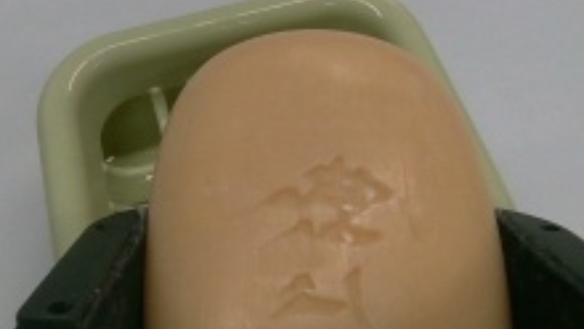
1. camera to the pale green soap dish at (83, 110) distance pls
No need to be exact.
12 cm
2. How far does the camera sit from point (295, 229)? No need to be exact.
8 cm
3. So how far away from us is the peach-coloured soap bar at (330, 285) in this picture? No need to be exact.
7 cm
4. If I'm looking through this camera, how far away is point (481, 78)? No need to be exact.
16 cm
5. Is distance camera to point (325, 325) smaller than 3.4 cm? Answer yes or no.
No
6. What is the distance between the camera and point (282, 163)? No need to be exact.
8 cm
